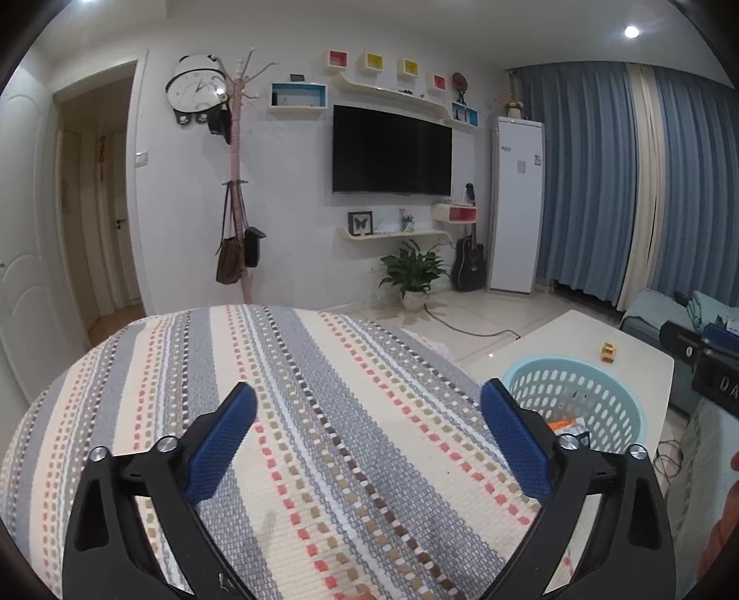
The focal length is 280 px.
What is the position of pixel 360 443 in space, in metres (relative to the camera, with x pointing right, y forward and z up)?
(-0.008, 0.209, -0.110)

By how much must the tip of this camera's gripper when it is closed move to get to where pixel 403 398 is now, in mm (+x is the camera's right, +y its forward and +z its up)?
(31, 124, -51)

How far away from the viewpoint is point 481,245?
8.534 ft

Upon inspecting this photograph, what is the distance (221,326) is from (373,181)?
5.805 ft

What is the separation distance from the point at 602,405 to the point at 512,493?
1.293ft

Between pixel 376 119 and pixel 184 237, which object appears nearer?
pixel 184 237

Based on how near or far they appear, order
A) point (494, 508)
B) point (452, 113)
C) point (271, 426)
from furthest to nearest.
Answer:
1. point (452, 113)
2. point (271, 426)
3. point (494, 508)

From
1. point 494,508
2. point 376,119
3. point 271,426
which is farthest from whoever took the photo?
point 376,119

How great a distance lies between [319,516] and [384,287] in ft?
7.07

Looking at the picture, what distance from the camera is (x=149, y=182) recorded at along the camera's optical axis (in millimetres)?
1193

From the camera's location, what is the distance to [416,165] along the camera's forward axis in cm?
198.4

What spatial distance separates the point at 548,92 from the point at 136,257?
3839 millimetres

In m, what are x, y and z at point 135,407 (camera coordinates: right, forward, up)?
(-0.244, 0.206, -0.106)

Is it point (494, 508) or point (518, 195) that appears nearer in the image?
point (494, 508)

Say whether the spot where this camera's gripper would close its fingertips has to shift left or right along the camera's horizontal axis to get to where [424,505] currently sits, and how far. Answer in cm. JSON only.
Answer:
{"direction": "right", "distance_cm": 3.7}

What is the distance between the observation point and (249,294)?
61.09 inches

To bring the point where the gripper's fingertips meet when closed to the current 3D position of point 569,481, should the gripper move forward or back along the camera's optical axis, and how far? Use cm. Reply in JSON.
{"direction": "back", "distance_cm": 8.4}

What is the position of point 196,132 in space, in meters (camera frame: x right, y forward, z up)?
(-1.038, 1.226, 1.034)

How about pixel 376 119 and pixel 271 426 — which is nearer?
pixel 271 426

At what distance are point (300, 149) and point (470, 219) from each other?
1.55 meters

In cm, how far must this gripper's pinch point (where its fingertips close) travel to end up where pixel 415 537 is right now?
11.5

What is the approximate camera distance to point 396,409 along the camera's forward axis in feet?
0.80

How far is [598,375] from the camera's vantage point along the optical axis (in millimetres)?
386

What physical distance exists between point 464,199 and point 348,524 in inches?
105.80

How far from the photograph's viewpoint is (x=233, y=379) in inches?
10.64

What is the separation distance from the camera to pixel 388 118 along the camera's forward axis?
5.674 ft

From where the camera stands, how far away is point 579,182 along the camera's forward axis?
1.97 meters
